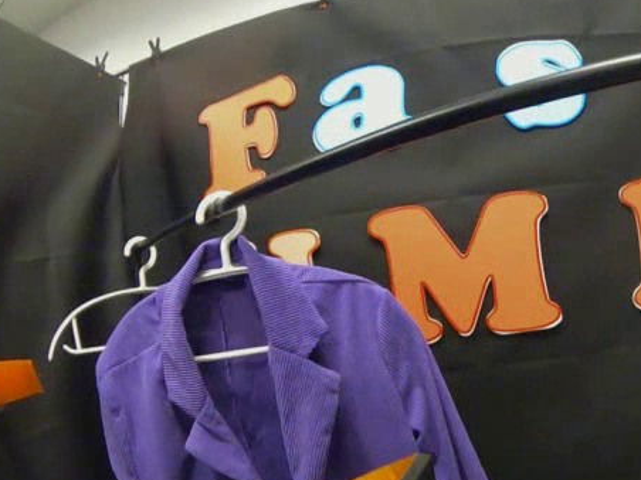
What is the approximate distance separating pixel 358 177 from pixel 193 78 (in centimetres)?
65.0

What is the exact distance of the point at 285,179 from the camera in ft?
1.41

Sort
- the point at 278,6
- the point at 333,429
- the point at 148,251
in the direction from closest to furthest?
the point at 333,429 < the point at 148,251 < the point at 278,6

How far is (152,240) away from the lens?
0.74 meters

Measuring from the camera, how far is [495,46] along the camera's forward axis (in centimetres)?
93.4

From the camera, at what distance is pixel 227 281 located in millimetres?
547

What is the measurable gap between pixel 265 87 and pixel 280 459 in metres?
0.96

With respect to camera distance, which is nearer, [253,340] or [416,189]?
[253,340]

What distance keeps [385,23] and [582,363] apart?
1040 mm

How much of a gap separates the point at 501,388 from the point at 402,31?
986 mm

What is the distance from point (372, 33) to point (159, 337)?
0.92 metres

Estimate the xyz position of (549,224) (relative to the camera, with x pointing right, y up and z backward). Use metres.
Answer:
(0.462, 0.040, -0.834)

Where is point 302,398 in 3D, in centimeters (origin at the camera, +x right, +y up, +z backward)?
(-3.1, -18.9, -47.0)

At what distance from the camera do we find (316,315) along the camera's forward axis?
1.640 ft

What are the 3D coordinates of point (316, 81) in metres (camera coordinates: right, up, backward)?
(-0.040, 0.436, -1.076)

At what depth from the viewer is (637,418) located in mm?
730

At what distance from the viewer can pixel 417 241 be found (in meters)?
0.92

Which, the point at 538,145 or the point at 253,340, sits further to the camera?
the point at 538,145

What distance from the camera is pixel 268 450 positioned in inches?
21.20

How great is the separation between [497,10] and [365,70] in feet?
1.21

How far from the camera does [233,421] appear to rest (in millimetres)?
551

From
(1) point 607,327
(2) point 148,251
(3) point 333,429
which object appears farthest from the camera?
(2) point 148,251

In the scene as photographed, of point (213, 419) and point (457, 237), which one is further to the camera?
point (457, 237)
